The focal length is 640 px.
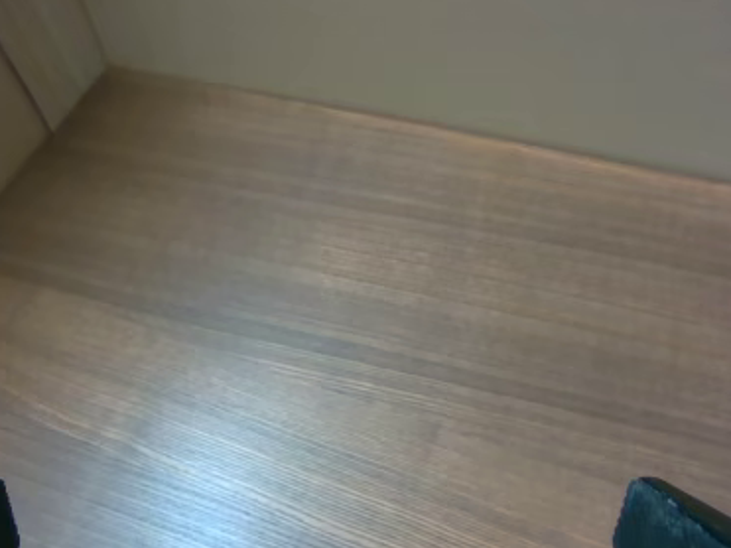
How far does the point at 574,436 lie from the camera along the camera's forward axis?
1.433ft

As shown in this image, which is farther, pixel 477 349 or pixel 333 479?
pixel 477 349

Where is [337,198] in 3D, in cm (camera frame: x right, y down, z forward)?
(-2.5, -6.7, 56.8)

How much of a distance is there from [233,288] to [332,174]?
143mm

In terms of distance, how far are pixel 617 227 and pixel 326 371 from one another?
0.263 metres

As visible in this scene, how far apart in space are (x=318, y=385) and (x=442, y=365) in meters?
0.092

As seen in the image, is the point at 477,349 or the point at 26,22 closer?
the point at 477,349

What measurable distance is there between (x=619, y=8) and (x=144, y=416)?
44.9 centimetres

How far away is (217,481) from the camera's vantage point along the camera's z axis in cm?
43.2

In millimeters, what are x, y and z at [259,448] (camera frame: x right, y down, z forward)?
(-75, 122, 444)

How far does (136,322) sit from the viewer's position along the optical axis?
1.668ft

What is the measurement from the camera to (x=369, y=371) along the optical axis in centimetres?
47.2

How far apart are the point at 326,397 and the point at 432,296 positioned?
0.380 ft

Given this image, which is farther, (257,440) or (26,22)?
(26,22)

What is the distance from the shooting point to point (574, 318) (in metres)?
0.486

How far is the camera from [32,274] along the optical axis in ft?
1.775

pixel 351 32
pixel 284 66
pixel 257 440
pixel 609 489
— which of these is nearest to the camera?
pixel 609 489

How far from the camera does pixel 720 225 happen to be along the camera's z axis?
20.65 inches

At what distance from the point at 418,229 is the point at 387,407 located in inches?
6.29

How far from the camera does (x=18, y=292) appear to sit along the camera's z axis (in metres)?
0.532

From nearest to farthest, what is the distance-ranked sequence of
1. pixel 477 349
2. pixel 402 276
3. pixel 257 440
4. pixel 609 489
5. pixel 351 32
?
pixel 609 489, pixel 257 440, pixel 477 349, pixel 402 276, pixel 351 32

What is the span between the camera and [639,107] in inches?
20.56

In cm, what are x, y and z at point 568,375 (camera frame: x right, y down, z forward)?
(14.2, 7.2, 46.1)
